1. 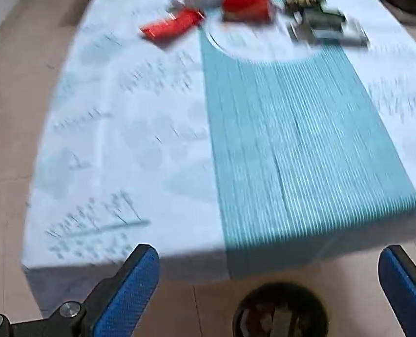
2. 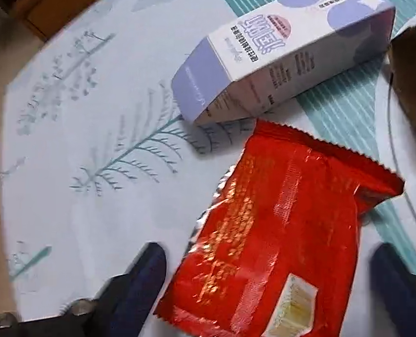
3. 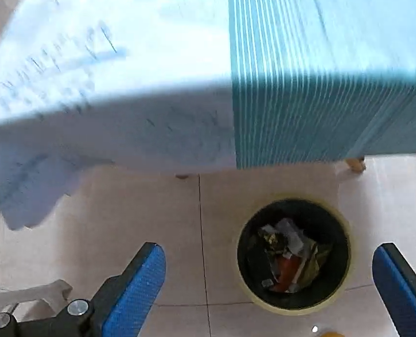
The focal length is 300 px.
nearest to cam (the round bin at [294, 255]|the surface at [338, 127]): surface at [338, 127]
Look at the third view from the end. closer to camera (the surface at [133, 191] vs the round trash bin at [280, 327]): surface at [133, 191]
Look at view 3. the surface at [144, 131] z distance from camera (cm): 22.9
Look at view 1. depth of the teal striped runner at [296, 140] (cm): 34.2
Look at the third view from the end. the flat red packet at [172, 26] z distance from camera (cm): 46.4
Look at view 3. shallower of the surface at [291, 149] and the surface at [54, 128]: surface at [54, 128]
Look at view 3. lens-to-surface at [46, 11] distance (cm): 24.2
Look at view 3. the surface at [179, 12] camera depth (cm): 21.0
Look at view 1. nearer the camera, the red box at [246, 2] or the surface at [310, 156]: surface at [310, 156]
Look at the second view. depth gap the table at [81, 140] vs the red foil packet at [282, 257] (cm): 8.3
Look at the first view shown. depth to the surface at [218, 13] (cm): 50.0
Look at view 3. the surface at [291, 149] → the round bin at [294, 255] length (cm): 43.3
